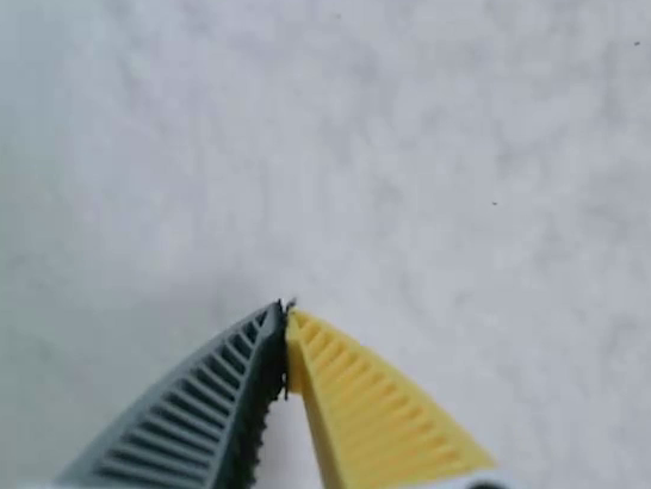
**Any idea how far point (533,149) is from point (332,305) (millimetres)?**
67 millimetres.

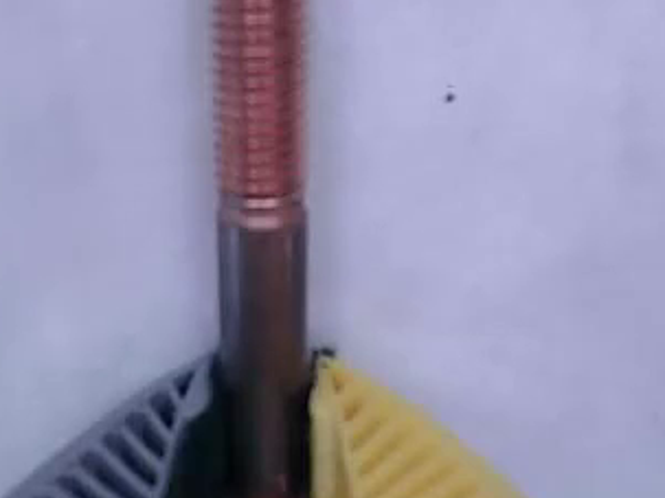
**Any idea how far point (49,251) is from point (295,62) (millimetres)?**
42 millimetres.

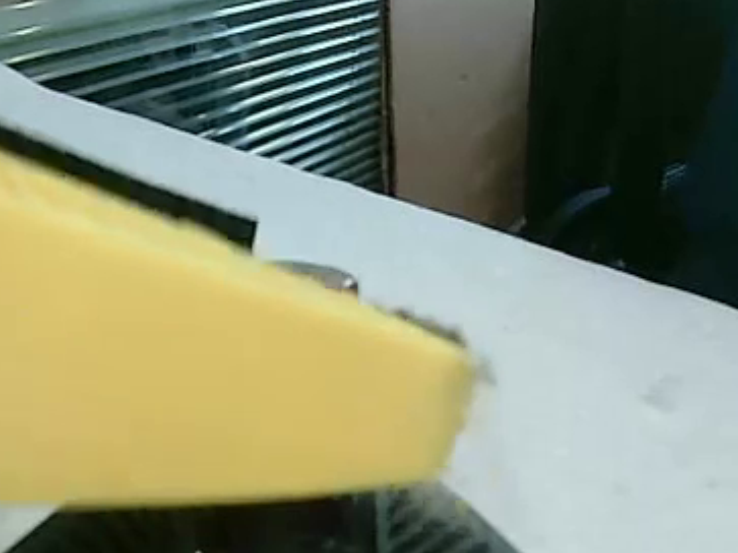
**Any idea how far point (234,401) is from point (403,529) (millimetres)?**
35 millimetres.

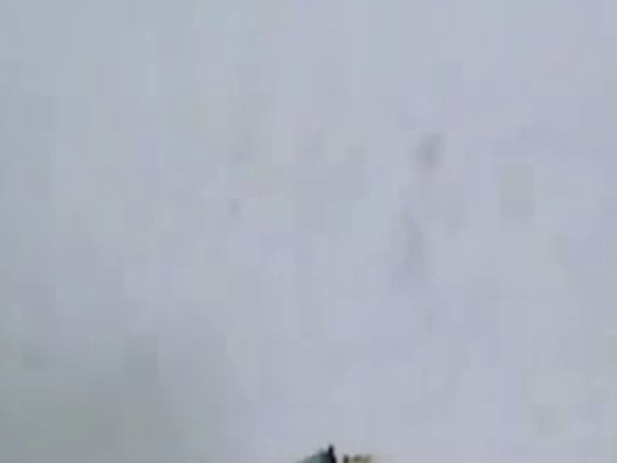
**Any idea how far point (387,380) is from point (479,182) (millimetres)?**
57 millimetres.

